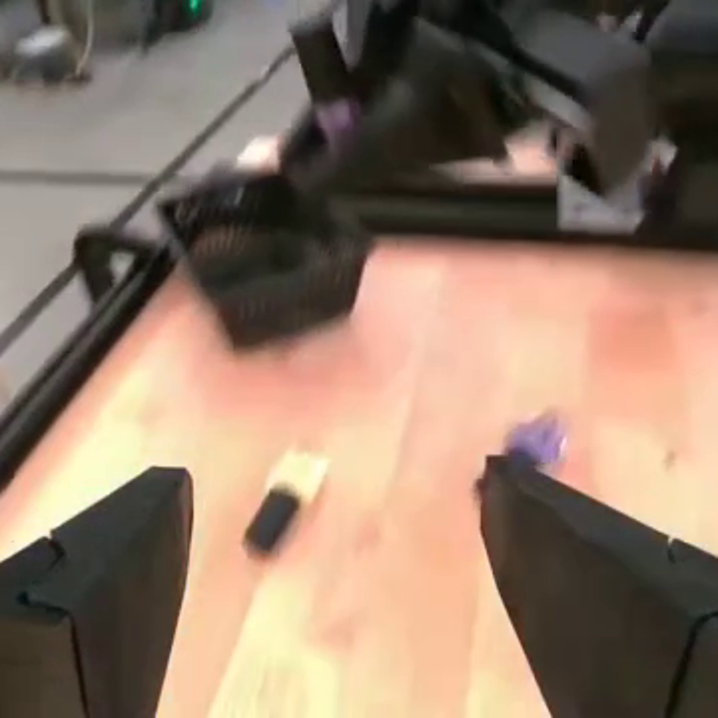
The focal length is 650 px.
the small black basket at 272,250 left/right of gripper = Left.
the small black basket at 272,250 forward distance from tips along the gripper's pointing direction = 40 cm.
